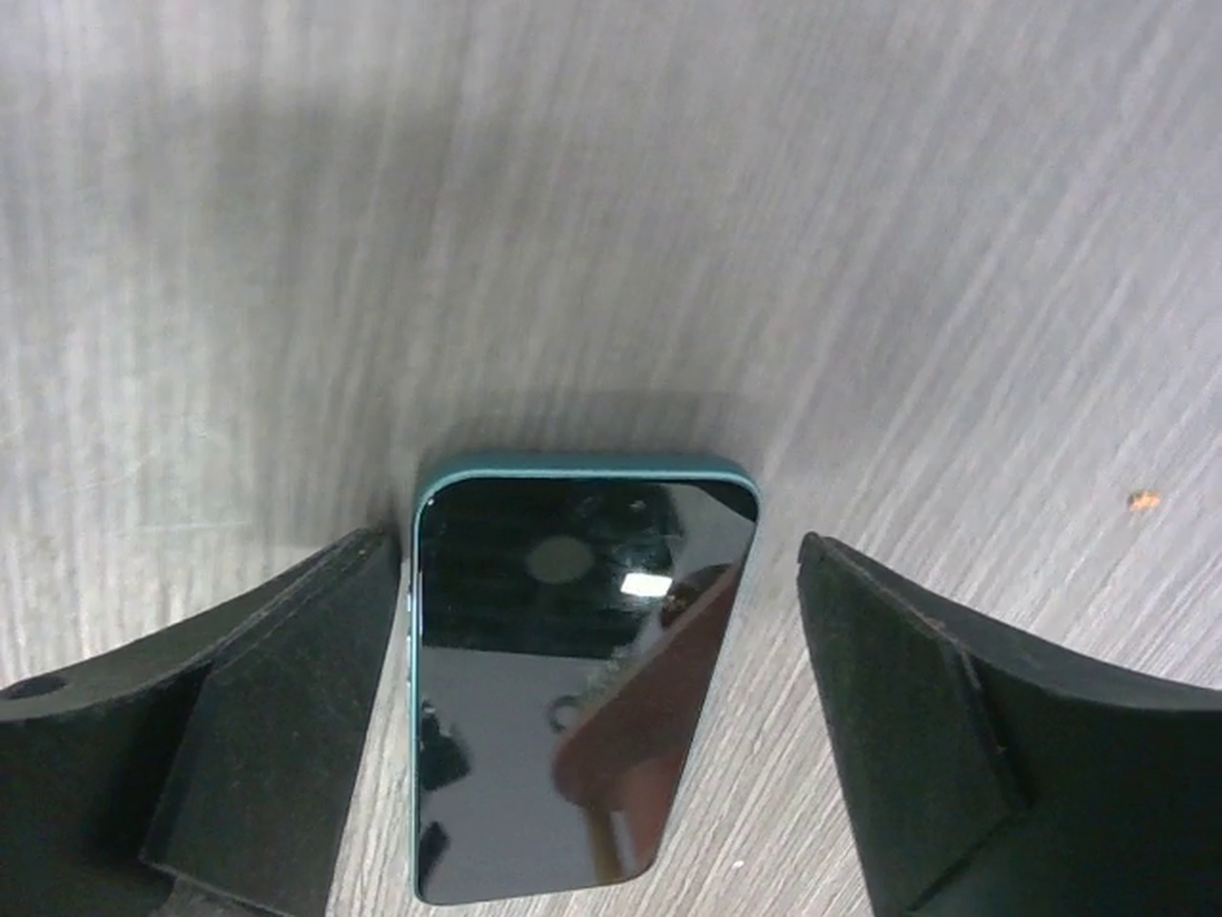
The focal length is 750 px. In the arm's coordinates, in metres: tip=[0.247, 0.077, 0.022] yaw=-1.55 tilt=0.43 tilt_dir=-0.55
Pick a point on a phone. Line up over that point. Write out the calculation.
Phone: at (575, 577)
Spot straight below the gripper: (592, 544)
Gap right in the image ≈ -0.004 m
Gap up in the image ≈ -0.009 m
Image right, in the arm's axes = (cos(yaw), sin(yaw)) = (cos(-1.55), sin(-1.55)) = (0.021, -1.000)
Image up, in the arm's axes = (-sin(yaw), cos(yaw)) = (1.000, 0.021)
Move = gap right × image right + gap up × image up = -0.004 × (0.021, -1.000) + (-0.009) × (1.000, 0.021) = (-0.009, 0.004) m
New position = tip + move = (0.247, 0.077) + (-0.009, 0.004) = (0.238, 0.081) m
Length of the move = √((-0.009)² + 0.004²) = 0.010 m
Lined up already (within 0.02 m)? 0.010 < 0.02, so yes
